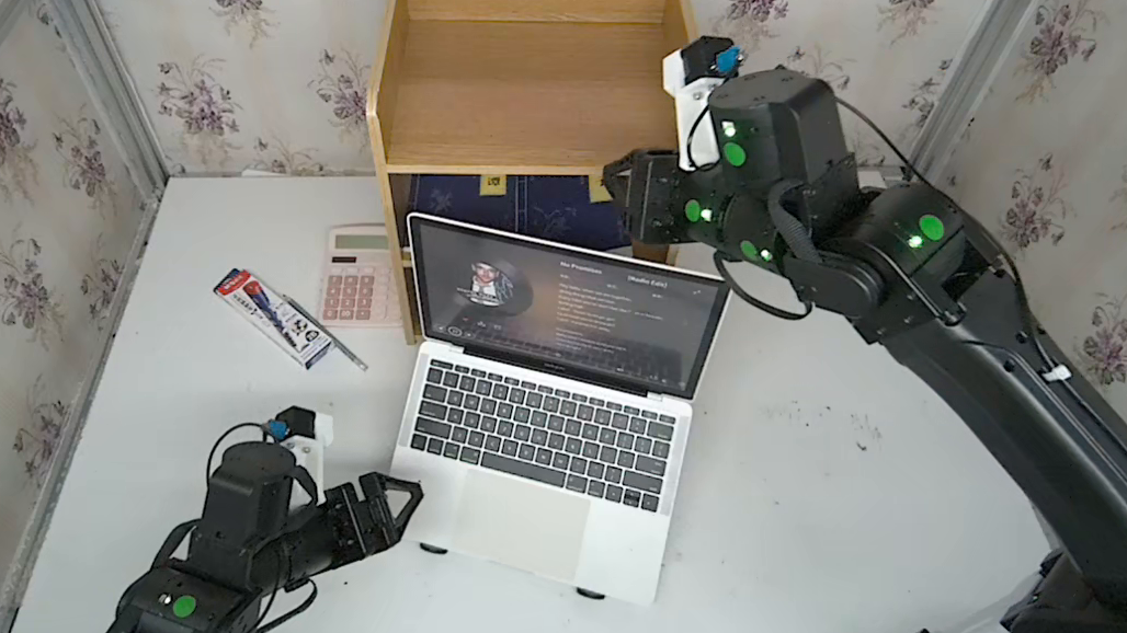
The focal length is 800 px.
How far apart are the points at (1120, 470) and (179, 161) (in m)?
1.201
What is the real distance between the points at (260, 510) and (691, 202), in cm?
39.6
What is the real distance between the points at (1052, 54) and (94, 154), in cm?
126.1
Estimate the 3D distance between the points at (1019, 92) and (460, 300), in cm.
80.3
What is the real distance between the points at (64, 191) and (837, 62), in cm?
106.8
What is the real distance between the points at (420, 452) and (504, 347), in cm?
14.7
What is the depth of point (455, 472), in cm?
87.1
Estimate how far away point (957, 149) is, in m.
1.198
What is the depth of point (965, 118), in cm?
116.8
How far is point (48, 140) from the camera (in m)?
0.997
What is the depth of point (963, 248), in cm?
43.9
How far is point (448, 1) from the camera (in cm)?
93.0
